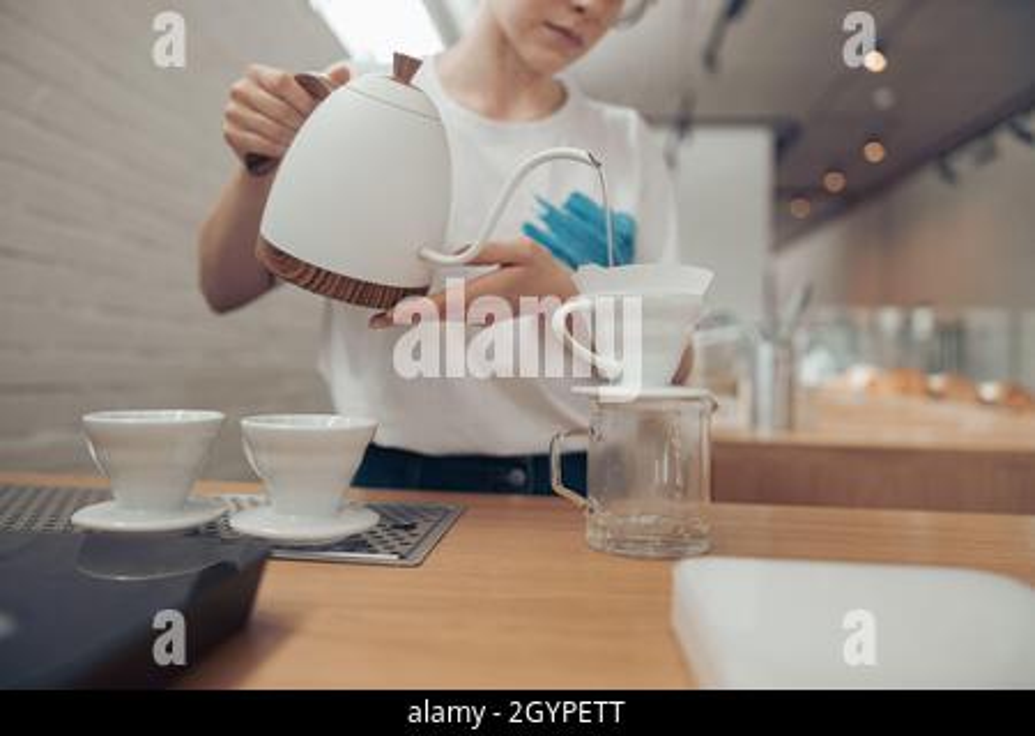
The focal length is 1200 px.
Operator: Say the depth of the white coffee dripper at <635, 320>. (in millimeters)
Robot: 917mm
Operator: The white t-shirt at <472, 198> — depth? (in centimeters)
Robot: 122.9cm
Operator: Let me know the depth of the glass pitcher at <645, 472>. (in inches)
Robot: 38.7in
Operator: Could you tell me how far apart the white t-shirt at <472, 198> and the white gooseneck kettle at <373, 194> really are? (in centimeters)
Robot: 27.6cm
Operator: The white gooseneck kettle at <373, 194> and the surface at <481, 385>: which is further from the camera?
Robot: The surface at <481, 385>
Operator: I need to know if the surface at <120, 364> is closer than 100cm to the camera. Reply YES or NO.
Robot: NO
